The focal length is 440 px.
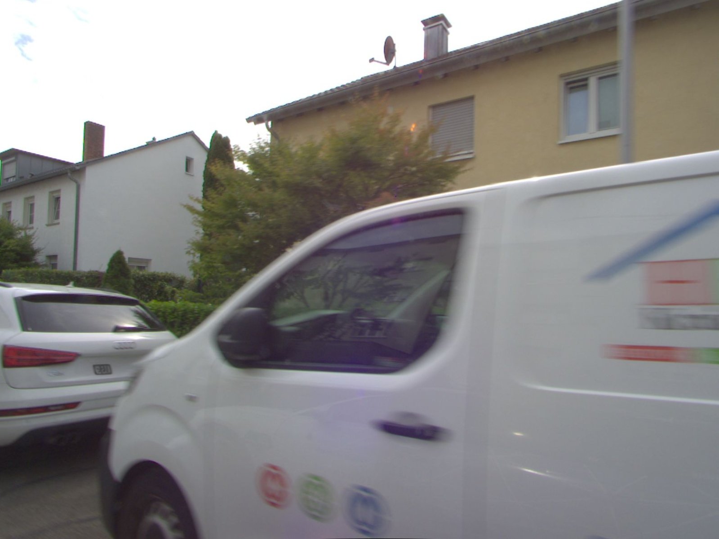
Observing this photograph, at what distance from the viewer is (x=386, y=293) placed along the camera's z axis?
161 cm

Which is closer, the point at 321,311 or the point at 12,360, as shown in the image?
the point at 321,311

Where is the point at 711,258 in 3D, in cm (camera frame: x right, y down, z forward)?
(100, -3, 121)

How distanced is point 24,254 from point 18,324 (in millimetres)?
15371

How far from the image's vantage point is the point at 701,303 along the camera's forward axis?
120 centimetres

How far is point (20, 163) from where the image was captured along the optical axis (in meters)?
24.7

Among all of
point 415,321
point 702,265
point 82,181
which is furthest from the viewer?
point 82,181

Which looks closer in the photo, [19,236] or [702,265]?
[702,265]

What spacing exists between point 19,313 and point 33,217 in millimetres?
21255

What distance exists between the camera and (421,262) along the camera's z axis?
5.08 ft

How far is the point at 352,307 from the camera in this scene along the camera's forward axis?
70.2 inches

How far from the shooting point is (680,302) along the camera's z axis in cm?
124

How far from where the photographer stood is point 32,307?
3900 millimetres

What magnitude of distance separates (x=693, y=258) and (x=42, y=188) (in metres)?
24.4

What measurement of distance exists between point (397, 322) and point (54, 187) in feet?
69.8

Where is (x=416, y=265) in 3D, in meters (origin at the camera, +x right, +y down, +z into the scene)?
(0.20, -0.01, 1.55)

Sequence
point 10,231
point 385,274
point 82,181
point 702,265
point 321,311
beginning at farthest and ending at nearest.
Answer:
point 82,181, point 10,231, point 321,311, point 385,274, point 702,265

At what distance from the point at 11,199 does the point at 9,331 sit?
2325 cm

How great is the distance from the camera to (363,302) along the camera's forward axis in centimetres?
165

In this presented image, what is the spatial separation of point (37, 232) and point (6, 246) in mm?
4981

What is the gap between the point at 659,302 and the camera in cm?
127

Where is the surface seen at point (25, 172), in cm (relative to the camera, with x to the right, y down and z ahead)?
(-1799, -502, 2459)

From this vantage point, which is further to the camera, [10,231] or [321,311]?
[10,231]
